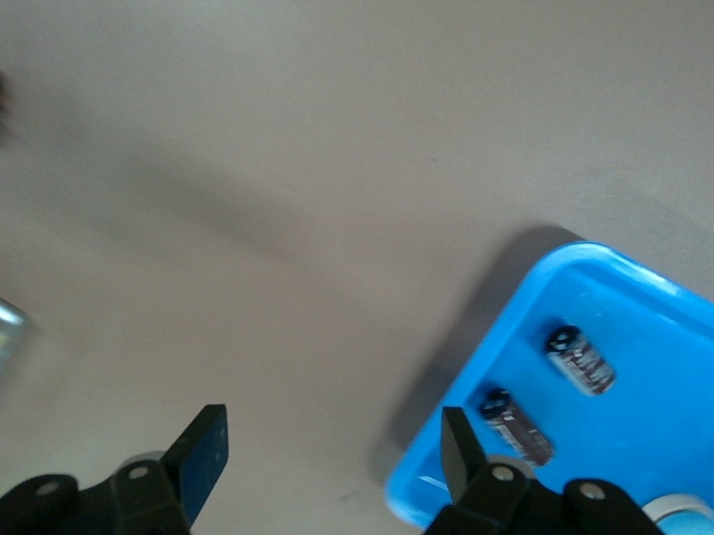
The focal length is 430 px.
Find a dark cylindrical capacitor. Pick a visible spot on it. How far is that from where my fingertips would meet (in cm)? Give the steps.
Where the fingertips would meet: pixel (333, 435), depth ≈ 16.4 cm
Dark cylindrical capacitor: pixel (502, 411), depth ≈ 32.0 cm
Forward = object depth - fingertip depth = 32.0 - 16.4 = 15.6 cm
Right of the fingertips ≈ 11.6 cm
Down from the fingertips ≈ 4.2 cm
Total distance = sqrt(forward^2 + right^2 + down^2) = sqrt(15.6^2 + 11.6^2 + 4.2^2) = 19.9 cm
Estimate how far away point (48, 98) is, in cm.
28.5
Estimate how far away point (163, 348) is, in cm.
34.2
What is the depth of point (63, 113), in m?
0.288
